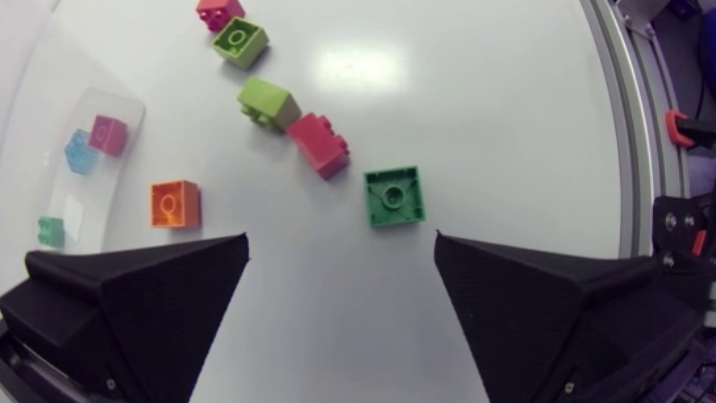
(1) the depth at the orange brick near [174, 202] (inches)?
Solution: Roughly 6.9 in from the viewpoint.
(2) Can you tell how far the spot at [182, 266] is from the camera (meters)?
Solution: Its depth is about 0.062 m.
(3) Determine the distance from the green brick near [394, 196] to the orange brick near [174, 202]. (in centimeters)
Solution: It comes to 14.6 cm.
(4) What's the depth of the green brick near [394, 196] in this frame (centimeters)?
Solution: 17.6 cm, roughly.
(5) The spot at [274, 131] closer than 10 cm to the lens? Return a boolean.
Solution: false
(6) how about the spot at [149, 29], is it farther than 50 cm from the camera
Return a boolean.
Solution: false
